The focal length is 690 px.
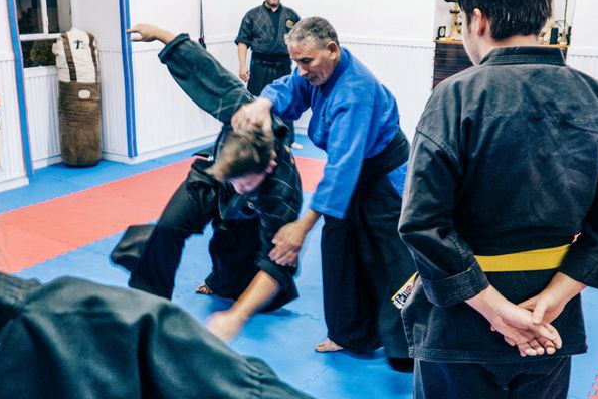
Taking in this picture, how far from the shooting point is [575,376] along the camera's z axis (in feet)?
11.2

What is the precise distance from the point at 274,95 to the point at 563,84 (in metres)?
1.81

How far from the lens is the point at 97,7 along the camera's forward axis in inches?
270

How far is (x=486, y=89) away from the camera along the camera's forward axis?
1.66m

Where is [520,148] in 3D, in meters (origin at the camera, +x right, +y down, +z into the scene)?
(0.51, -0.12, 1.65)

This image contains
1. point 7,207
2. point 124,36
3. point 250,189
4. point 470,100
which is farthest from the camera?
point 124,36

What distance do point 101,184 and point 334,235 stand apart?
365 centimetres

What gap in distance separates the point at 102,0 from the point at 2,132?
68.5 inches

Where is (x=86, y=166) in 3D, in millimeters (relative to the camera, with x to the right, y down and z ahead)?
(-2169, -339, 6950)

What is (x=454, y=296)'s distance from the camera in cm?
169

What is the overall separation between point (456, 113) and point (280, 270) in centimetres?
131

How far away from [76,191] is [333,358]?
3515mm

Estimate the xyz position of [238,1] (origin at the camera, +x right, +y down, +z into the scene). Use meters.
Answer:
(-0.72, -2.36, 8.22)

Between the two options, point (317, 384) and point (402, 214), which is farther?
point (317, 384)

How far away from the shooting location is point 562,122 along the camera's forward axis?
5.47ft

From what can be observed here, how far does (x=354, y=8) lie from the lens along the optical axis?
26.3ft

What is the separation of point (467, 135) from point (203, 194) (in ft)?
6.40

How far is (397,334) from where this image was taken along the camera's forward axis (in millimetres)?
3290

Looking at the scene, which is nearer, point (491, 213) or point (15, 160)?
point (491, 213)

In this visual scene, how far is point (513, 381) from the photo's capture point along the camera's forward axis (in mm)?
1851

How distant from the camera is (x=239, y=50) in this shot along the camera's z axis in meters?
7.70

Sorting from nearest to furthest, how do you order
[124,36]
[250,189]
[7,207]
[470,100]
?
[470,100], [250,189], [7,207], [124,36]

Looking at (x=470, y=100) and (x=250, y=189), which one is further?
(x=250, y=189)
